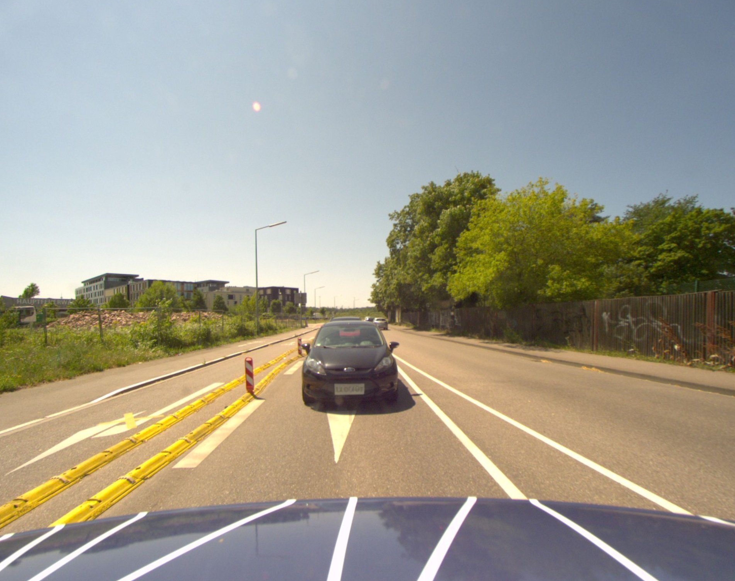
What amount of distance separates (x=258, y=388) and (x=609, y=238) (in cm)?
1835

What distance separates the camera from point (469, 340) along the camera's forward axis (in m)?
22.0

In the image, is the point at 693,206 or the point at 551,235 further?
the point at 693,206

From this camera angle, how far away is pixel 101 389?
785 cm

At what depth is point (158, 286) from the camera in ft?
218

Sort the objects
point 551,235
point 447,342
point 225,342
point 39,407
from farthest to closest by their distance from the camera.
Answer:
point 447,342 → point 225,342 → point 551,235 → point 39,407

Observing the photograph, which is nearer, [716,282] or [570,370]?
[570,370]

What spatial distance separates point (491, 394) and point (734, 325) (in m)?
7.10

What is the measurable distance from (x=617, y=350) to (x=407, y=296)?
23369mm

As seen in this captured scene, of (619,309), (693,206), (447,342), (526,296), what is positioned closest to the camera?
(619,309)

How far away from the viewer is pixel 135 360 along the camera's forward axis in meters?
11.6

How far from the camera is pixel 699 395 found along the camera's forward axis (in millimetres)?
7568

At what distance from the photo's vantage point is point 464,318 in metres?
26.2

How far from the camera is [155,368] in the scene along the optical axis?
11.0 metres

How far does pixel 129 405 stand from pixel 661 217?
67.6 meters

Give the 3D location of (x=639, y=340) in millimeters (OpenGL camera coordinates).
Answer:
(8969, -1700, -11871)

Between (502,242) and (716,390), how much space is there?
10.7 meters

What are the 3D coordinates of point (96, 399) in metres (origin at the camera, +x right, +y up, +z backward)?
(-5.69, -2.27, -6.96)

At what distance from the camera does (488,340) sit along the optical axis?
2141 cm

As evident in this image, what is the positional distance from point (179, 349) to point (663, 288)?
198 feet

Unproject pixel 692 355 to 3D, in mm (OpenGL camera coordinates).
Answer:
(9218, -1878, -10242)

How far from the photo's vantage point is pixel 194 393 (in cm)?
760

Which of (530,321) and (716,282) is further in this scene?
(716,282)
